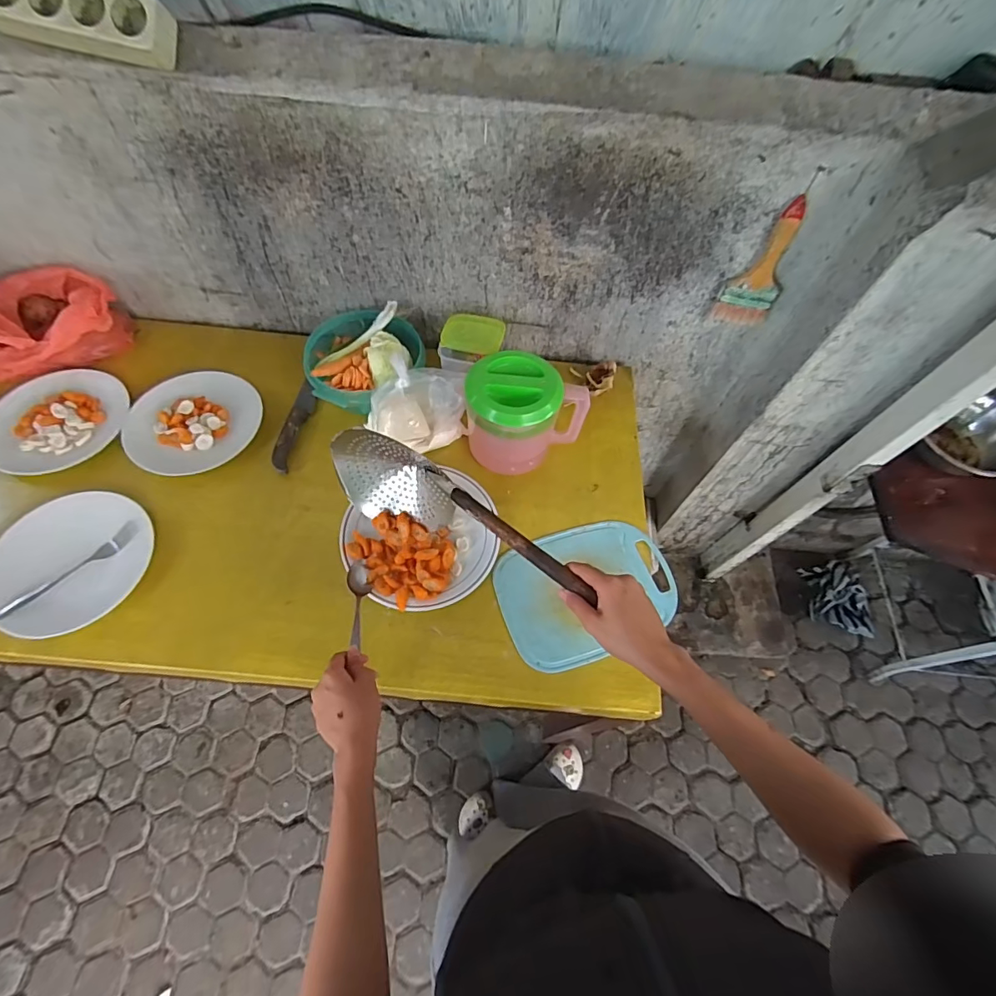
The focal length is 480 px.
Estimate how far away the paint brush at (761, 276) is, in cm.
73.9
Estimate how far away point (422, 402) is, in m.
0.701
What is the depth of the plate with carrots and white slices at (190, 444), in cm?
77.4
